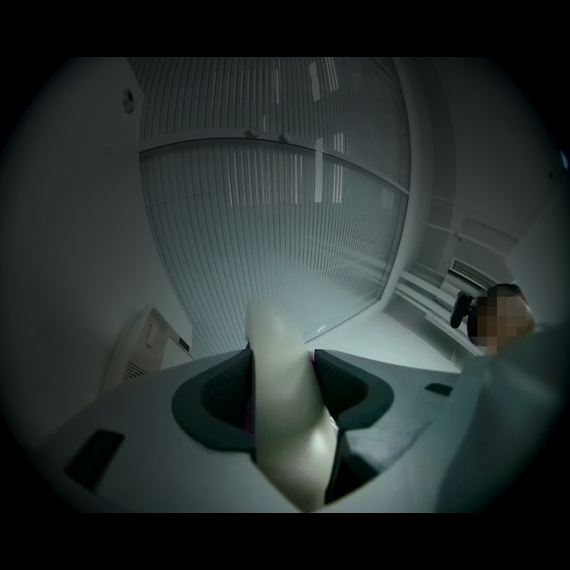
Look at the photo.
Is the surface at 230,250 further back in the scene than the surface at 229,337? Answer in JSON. {"answer": false}
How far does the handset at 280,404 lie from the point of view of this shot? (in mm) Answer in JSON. {"answer_mm": 67}
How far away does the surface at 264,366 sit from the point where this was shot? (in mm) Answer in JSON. {"answer_mm": 80}
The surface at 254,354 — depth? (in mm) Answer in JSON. {"answer_mm": 87}
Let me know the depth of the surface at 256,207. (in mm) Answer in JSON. {"answer_mm": 424}
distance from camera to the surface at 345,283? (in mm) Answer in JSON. {"answer_mm": 885}
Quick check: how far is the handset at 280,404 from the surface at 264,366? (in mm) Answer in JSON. {"answer_mm": 27}
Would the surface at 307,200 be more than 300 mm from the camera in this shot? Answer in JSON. {"answer": true}
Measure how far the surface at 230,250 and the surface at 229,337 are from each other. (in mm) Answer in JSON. {"answer_mm": 433}
